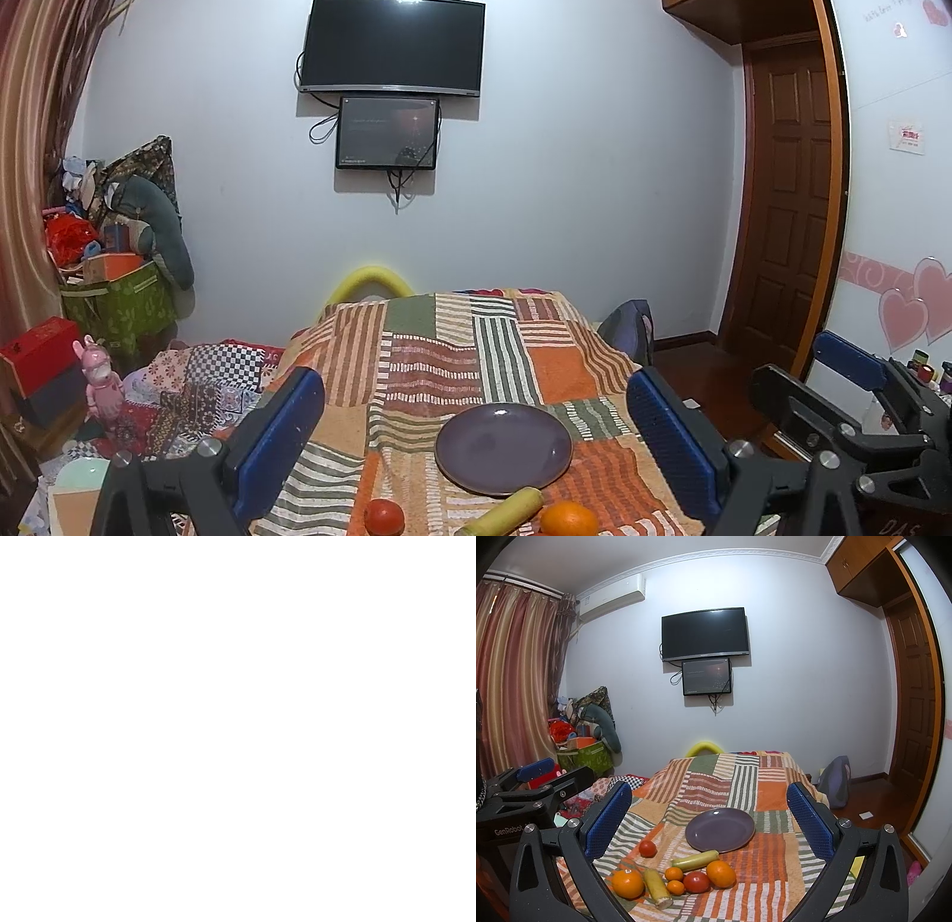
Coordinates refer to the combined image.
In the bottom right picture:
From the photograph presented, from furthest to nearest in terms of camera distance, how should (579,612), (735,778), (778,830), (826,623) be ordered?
(579,612)
(826,623)
(735,778)
(778,830)

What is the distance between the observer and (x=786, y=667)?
1.380 meters

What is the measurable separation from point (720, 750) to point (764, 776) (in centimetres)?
86.5

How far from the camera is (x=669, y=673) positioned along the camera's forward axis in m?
1.521

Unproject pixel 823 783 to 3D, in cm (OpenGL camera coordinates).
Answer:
(101.3, -45.3, -134.8)

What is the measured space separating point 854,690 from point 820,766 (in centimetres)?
81.4

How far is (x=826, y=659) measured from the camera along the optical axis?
4.280 ft

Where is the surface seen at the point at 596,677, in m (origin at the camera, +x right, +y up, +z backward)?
(-1.184, 0.577, -1.615)

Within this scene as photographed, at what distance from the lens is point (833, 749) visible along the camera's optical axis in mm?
1447

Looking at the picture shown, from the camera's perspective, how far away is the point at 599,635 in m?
1.530

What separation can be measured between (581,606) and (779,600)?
2126mm

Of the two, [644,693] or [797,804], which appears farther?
[644,693]

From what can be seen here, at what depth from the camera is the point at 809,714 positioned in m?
1.425

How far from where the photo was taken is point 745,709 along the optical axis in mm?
1496

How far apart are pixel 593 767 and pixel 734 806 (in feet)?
4.541

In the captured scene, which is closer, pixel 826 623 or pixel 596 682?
pixel 826 623

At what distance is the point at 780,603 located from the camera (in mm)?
1259
